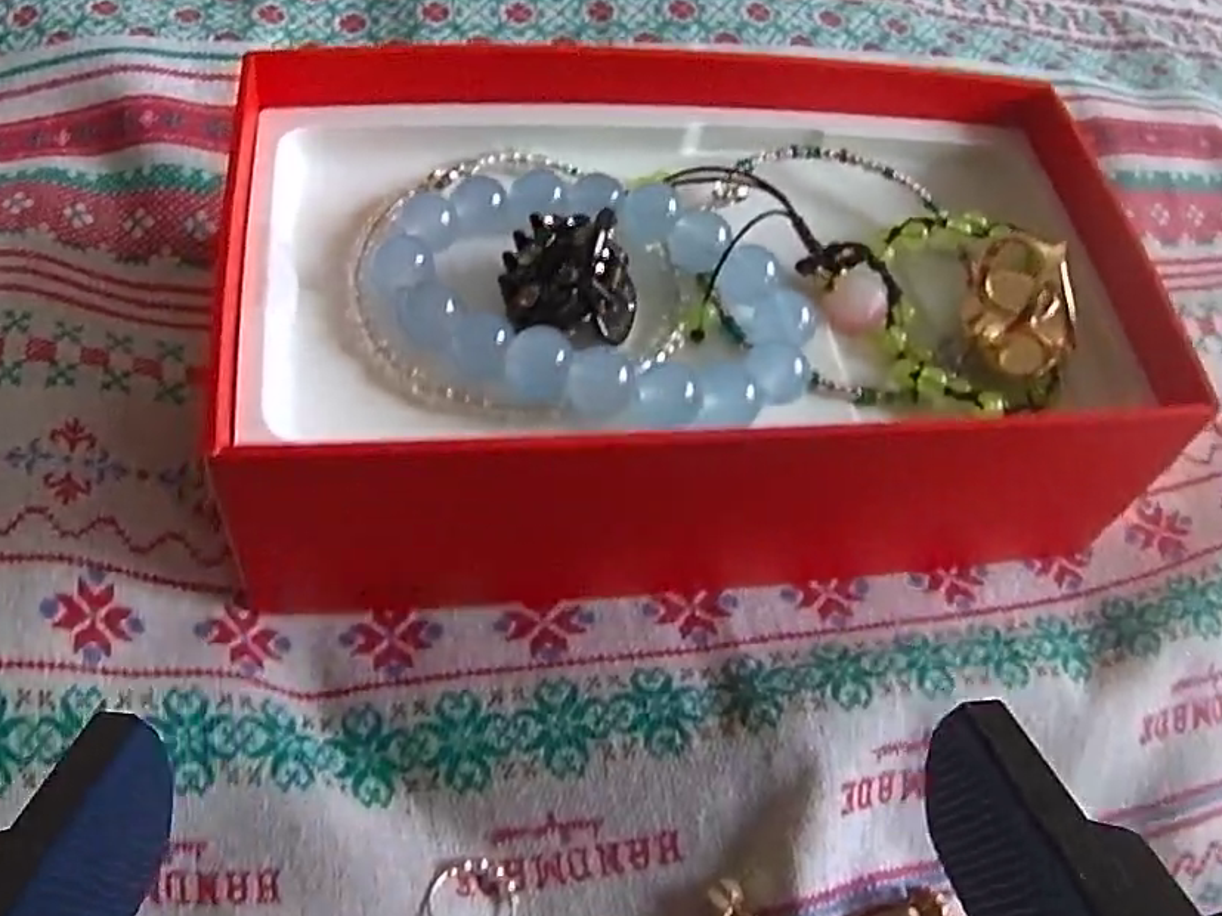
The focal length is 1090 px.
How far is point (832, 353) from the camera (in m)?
0.20
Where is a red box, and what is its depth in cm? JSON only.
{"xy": [674, 500], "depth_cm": 17.8}
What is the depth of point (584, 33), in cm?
27.9
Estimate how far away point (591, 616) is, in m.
0.21
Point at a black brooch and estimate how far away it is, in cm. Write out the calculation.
Pixel: (562, 287)
Edge pixels: (499, 288), (628, 272)
Span in the image = sqrt((628 - 499)^2 + (288 - 272)^2) = 130 px
Actual span: about 2.3 cm
Distance from the camera = focal length * actual span / span in the image = 1090 * 2.3 / 130 = 19.3 cm
